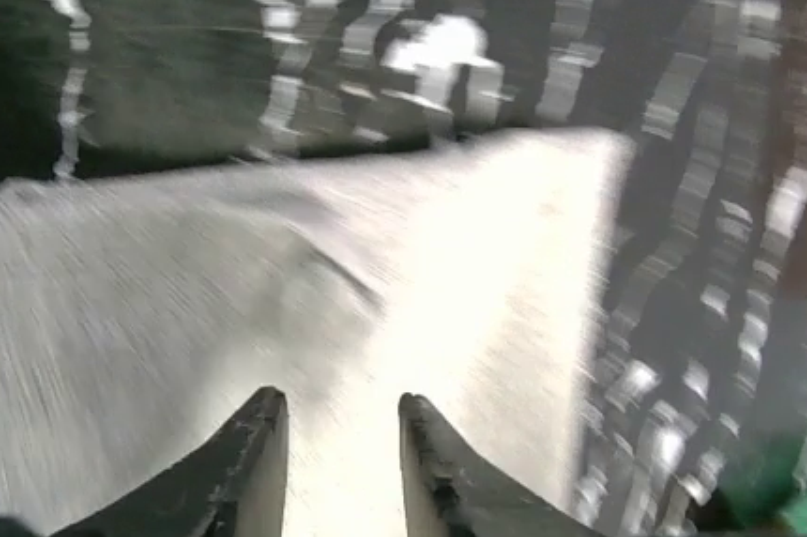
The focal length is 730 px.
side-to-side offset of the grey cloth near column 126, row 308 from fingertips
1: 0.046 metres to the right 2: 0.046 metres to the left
2

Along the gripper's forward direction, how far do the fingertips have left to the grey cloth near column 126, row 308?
0.016 metres

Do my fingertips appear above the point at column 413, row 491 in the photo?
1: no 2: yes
2

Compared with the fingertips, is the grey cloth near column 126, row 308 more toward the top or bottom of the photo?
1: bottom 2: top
2

